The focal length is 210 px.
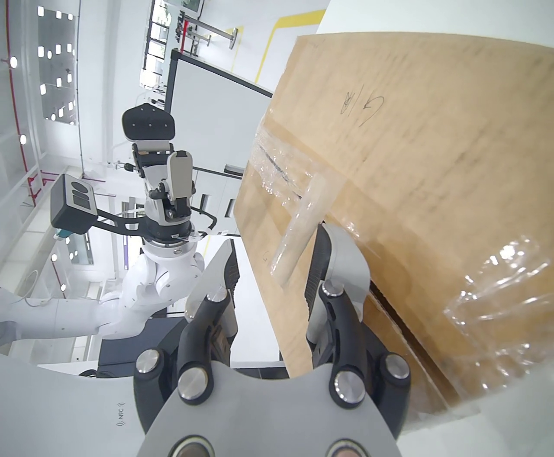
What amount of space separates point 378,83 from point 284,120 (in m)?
0.12

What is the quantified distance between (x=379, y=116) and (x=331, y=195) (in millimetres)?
58

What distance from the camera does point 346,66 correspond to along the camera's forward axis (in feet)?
0.52

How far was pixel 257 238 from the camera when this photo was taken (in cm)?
25.3

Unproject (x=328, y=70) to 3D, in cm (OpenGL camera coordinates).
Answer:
(5.0, 13.8, -17.6)

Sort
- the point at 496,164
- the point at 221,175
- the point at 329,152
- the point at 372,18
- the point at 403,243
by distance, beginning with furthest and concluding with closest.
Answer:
the point at 221,175, the point at 372,18, the point at 329,152, the point at 403,243, the point at 496,164

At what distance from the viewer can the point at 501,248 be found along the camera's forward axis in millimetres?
79

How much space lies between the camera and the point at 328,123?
170 mm

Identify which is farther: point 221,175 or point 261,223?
point 221,175

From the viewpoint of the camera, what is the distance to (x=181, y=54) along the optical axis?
1.970 ft

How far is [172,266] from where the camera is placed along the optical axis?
1.055ft

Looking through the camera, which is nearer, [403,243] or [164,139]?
[403,243]

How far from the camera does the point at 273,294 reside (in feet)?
0.69

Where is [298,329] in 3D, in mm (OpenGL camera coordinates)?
(22, -84, -172)

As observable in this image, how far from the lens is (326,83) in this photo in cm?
17.7

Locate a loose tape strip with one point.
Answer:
(302, 216)

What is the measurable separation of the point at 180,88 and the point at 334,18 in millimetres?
484

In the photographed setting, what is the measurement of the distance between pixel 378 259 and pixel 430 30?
0.36 metres
